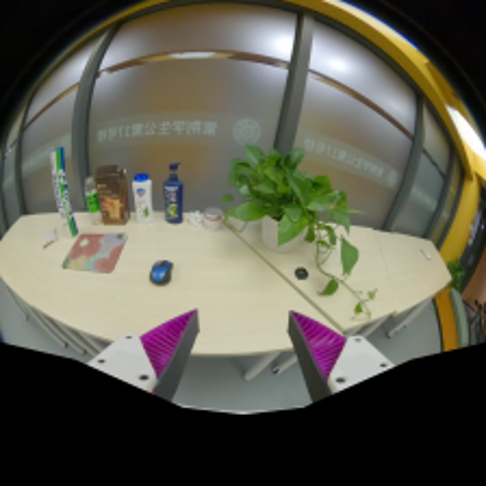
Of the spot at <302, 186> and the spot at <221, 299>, the spot at <302, 186> is higher.
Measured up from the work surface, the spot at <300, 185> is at 11 inches.
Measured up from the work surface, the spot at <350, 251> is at 6 inches.
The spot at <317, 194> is 10 inches above the work surface.
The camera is 16 inches above the work surface.
